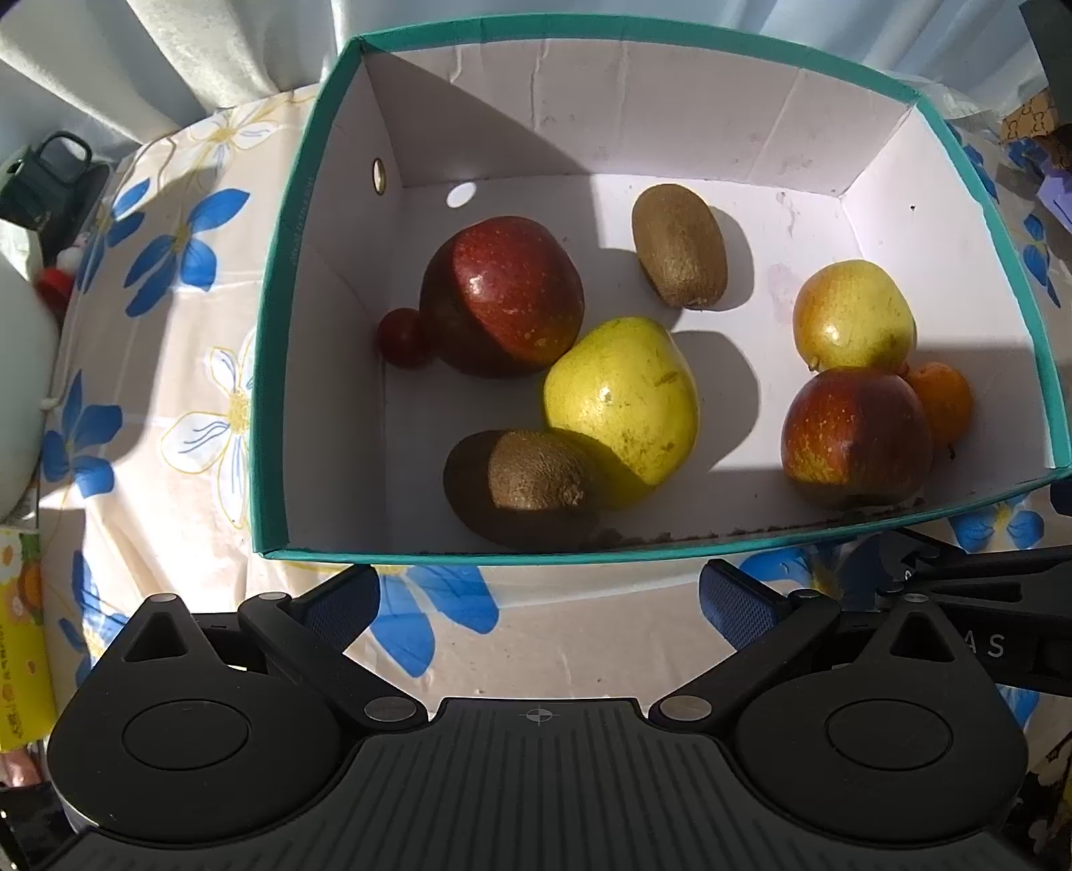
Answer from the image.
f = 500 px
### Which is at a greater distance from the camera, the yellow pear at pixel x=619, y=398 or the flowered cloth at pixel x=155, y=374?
the flowered cloth

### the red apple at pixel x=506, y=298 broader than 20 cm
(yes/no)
no

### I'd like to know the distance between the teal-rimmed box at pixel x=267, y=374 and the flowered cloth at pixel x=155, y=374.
19.1 cm

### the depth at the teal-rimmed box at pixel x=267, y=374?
11.7 cm

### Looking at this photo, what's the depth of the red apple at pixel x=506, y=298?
16.7 cm

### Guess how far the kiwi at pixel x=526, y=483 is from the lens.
15.2 cm

